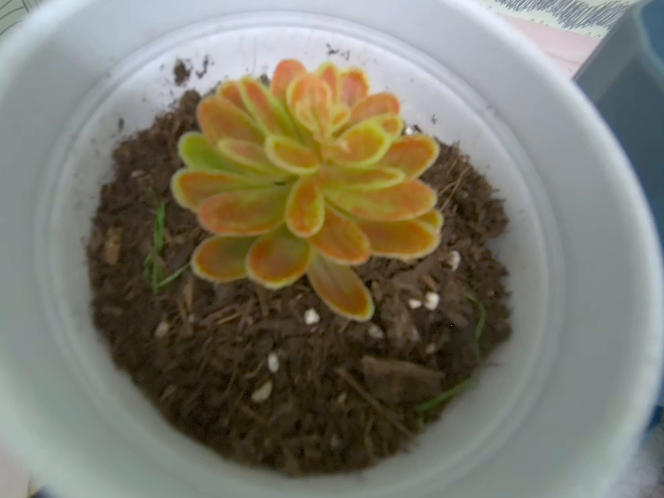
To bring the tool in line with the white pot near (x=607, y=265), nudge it right.
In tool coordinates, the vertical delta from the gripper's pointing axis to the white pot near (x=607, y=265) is 5.8 cm up.
